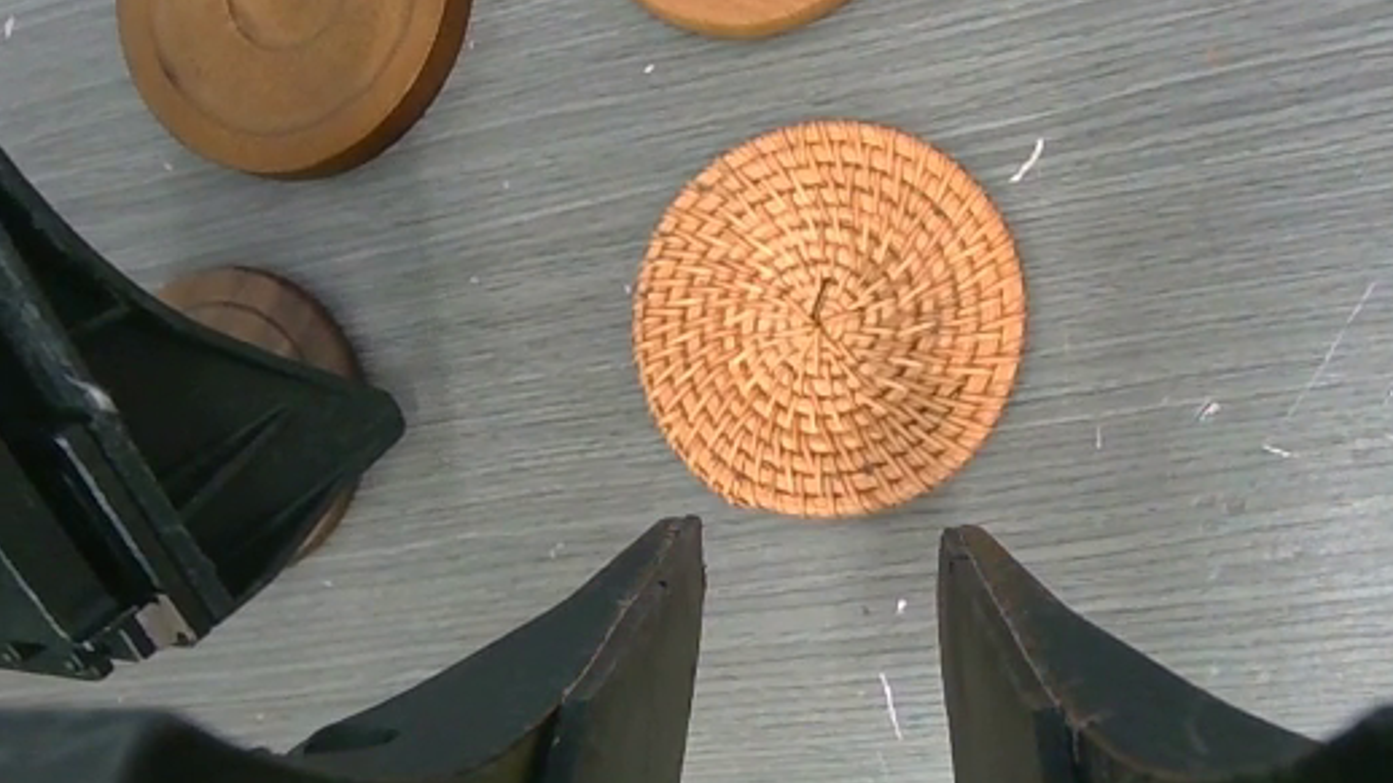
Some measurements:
Input: I'm about to grab the woven orange-brown coaster at [832, 297]. How wide is it (cm)? No need to be exact. Reply in plain English.
Output: Close to 10 cm.
Input: What's the range from the camera to the dark walnut coaster at [251, 305] (cm)? No need to be exact. Reply in plain English.
Output: About 30 cm from the camera.
